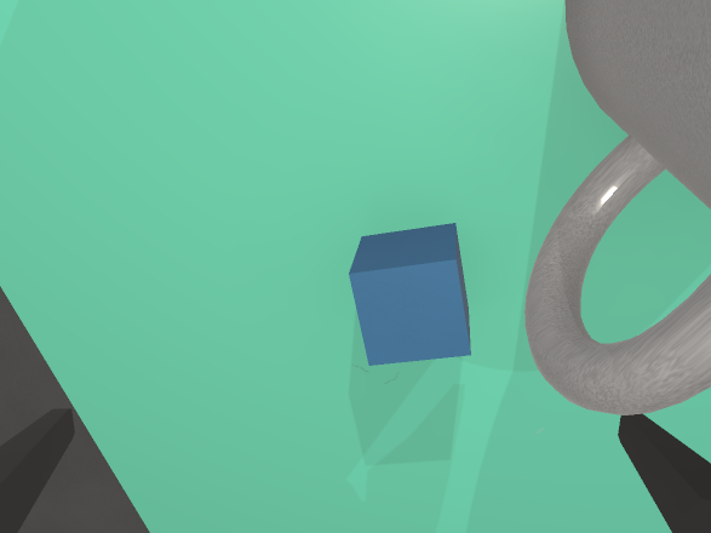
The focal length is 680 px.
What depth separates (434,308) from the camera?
0.16m

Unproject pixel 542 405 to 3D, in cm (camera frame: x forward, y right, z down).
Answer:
(19.0, 5.2, 3.9)

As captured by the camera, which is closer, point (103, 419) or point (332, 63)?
point (332, 63)

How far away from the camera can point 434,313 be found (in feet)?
0.51

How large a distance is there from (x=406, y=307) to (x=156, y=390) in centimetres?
9.2

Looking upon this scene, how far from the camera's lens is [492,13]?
0.500 ft

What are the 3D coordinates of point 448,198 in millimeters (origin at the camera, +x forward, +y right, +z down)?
(170, 23, -17)

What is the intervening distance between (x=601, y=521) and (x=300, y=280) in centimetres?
11.5

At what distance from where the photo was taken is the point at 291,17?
0.16 metres

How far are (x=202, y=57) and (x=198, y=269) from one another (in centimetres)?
5.7

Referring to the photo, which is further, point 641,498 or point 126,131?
point 641,498

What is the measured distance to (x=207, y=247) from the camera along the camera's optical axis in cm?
18.4

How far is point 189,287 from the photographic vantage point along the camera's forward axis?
7.48 inches

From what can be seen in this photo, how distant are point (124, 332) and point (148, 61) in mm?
79

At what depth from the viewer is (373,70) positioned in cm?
16.1

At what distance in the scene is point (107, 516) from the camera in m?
0.23

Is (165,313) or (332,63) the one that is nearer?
(332,63)
